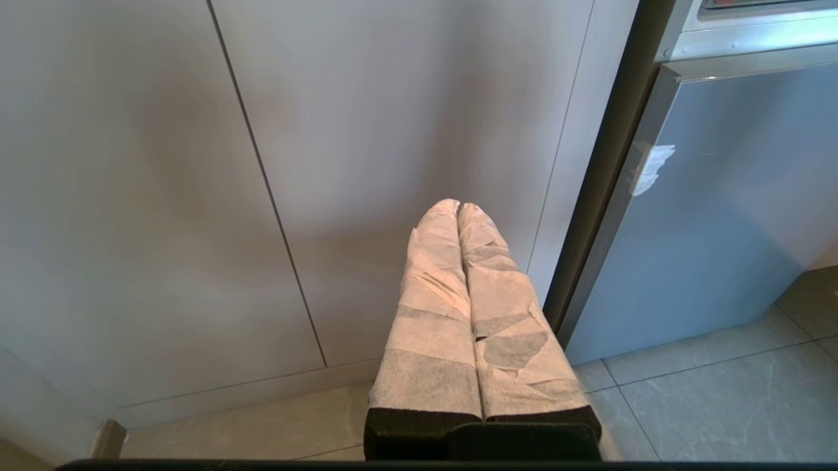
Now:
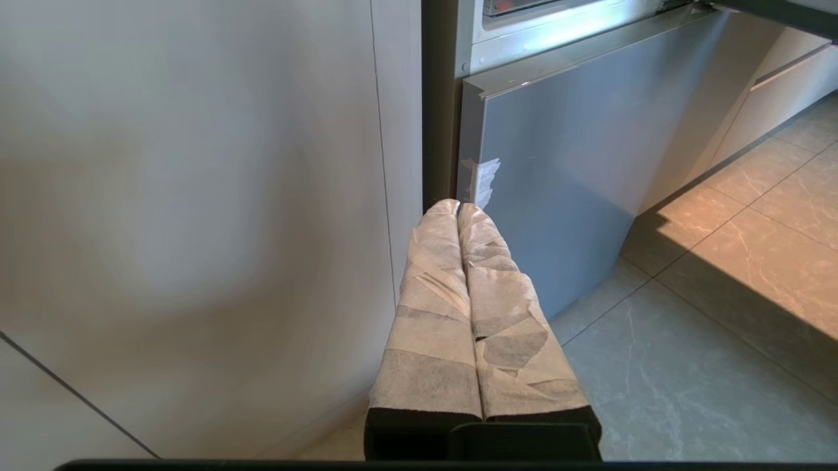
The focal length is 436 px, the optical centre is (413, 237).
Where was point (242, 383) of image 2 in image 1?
[388, 287]
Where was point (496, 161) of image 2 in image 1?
[671, 147]
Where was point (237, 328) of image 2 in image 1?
[402, 236]
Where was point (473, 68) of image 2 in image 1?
[674, 55]
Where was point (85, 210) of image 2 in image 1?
[345, 103]
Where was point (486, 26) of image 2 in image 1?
[700, 17]
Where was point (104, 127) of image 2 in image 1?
[379, 43]
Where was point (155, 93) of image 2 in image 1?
[419, 24]
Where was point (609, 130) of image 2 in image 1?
[808, 150]
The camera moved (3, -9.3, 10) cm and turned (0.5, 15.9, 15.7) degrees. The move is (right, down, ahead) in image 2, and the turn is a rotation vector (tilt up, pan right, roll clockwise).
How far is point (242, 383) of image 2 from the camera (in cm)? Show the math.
Same point in image 1: (388, 287)
Lens distortion: small
With the camera's turn undone = (388, 287) rotated by (-0.5, -15.9, -15.7) degrees = (279, 316)
Disparity in y = 316 - 383 = -67 px
Pixels from centre = 316 - 237 = 79 px
Depth = (focal length · move down - pixels from centre · move ahead) / disparity = (436 · (-9.3) - 79 · 10) / (-67) = (-4054.8 - 790) / (-67) = -4844.8 / (-67) = 72.3 cm
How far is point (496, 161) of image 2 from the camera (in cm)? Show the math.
Same point in image 1: (671, 147)
Lens distortion: small
With the camera's turn undone = (671, 147) rotated by (-0.5, -15.9, -15.7) degrees = (500, 116)
Disparity in y = 116 - 161 = -45 px
Pixels from centre = 116 - 237 = -121 px
Depth = (focal length · move down - pixels from centre · move ahead) / disparity = (436 · (-9.3) - (-121) · 10) / (-45) = (-4054.8 - (-1210)) / (-45) = -2844.8 / (-45) = 63.2 cm
